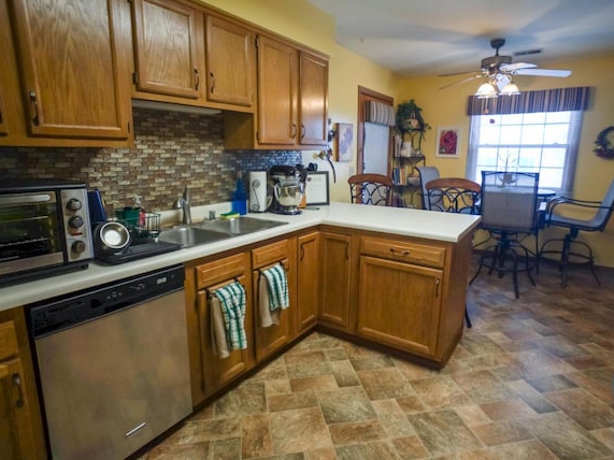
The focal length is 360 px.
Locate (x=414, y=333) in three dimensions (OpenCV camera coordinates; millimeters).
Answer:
(665, 641, 2220)

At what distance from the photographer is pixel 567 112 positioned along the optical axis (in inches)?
162

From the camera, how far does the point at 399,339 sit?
7.50 ft

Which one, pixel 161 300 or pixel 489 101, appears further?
pixel 489 101

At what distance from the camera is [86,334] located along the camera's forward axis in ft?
4.31

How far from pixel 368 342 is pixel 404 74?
3.89m

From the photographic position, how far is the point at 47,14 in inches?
53.3

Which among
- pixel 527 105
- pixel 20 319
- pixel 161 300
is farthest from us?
pixel 527 105

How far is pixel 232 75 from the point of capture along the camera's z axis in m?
2.11

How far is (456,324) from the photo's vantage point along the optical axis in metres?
2.41

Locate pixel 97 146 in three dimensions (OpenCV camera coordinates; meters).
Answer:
(-0.90, -0.36, 1.56)

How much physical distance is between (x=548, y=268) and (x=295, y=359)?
353 cm

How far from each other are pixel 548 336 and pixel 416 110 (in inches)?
132

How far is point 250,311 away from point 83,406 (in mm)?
877

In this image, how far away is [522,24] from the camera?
2.99m

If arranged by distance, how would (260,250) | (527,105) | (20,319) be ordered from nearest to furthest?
(20,319) → (260,250) → (527,105)

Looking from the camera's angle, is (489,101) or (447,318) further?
(489,101)

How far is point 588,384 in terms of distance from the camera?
2.09 metres

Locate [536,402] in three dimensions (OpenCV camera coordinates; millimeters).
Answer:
(1242, 935, 1935)

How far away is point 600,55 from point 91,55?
476 cm

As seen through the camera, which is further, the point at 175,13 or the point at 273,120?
the point at 273,120

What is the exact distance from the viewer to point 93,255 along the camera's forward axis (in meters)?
1.36

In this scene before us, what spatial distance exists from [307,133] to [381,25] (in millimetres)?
1275
